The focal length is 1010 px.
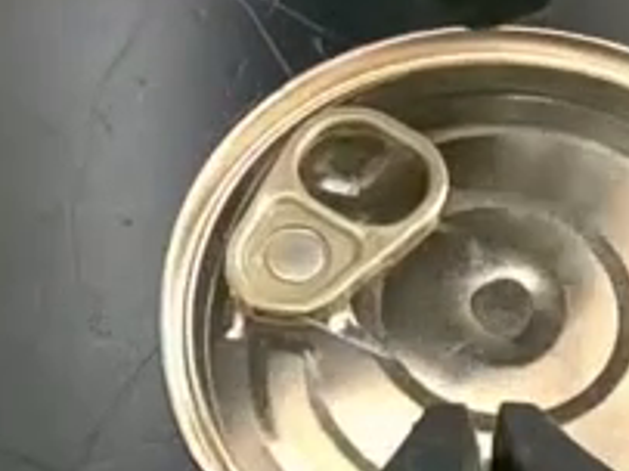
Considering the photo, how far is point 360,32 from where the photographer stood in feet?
0.638

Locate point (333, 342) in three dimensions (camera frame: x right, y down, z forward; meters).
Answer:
(0.002, 0.013, 0.119)

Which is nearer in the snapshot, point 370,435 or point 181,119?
point 370,435

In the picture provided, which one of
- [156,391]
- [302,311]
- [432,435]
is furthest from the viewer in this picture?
[156,391]

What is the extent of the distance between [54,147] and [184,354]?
0.072 meters

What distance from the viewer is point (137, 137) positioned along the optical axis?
17.7cm

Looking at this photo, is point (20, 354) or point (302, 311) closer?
point (302, 311)

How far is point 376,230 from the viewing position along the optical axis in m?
0.121

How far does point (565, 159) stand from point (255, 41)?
82 millimetres

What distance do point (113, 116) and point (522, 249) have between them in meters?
0.085

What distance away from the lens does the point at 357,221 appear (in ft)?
0.400

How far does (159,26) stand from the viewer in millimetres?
194

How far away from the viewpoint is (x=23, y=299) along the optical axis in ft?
0.516

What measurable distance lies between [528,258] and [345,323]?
0.079 feet

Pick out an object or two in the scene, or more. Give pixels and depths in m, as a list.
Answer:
- lid (534, 299): 0.120 m

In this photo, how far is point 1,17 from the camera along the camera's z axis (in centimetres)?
19.5

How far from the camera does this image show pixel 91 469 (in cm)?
13.0

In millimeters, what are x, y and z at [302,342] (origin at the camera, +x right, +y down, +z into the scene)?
(-1, 13, 120)
